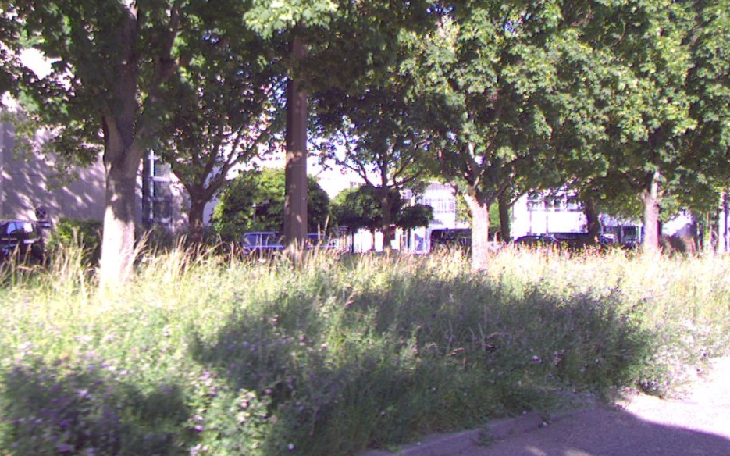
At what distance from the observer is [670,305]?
882cm

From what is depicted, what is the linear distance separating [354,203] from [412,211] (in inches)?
251

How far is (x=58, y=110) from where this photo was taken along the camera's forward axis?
11.5m

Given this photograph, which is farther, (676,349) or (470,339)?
(676,349)

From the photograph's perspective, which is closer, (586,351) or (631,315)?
(586,351)

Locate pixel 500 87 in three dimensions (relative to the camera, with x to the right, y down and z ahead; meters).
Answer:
(3.02, -3.14, 18.90)

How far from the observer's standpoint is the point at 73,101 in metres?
11.6

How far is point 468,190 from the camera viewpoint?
70.9 feet

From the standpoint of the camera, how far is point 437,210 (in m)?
54.9

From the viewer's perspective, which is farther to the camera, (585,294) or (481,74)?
(481,74)

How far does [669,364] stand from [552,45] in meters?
12.1

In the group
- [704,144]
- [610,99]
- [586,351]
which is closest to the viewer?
[586,351]

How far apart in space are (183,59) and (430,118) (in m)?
7.64

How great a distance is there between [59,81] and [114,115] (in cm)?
101

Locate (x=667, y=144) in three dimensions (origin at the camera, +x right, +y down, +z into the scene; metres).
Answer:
(10.22, -2.79, 29.52)

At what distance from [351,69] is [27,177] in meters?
24.8

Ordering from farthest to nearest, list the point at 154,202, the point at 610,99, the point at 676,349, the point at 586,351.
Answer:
the point at 154,202, the point at 610,99, the point at 676,349, the point at 586,351

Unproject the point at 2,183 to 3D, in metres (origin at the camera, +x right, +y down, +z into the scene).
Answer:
(-16.09, -1.89, 32.34)

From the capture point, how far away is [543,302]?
7.98 meters

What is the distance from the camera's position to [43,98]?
38.6ft

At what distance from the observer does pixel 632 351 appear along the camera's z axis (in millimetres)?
8003

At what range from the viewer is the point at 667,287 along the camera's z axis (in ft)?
33.8

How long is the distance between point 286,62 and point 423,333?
29.2 feet
